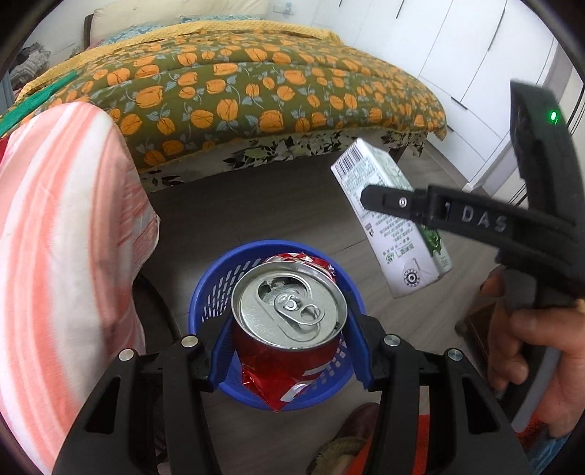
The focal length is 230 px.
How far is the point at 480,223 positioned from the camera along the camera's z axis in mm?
66

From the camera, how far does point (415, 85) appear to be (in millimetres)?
640

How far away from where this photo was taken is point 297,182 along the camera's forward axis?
2.708 ft

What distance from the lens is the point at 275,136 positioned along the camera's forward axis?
0.421 meters

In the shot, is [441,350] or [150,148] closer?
[150,148]

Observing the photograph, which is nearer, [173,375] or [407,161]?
[173,375]

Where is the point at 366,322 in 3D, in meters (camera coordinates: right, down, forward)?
(0.033, 0.034, 0.090)

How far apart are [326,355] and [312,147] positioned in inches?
25.23

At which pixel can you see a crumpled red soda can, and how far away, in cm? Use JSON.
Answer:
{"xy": [288, 328], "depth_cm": 9.1}

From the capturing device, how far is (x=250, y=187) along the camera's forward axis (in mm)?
763

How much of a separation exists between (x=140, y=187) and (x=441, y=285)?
3.155 ft

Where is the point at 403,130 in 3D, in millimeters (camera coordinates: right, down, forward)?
(377, -388, 618)

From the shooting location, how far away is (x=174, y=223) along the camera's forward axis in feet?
2.046

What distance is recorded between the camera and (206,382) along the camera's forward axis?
0.060 meters

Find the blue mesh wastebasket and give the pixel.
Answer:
[218,281]

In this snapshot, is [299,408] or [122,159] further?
[299,408]

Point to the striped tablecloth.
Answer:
[63,227]

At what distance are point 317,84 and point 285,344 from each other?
1.691 feet

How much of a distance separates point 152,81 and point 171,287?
48.5 cm

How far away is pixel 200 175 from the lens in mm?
523
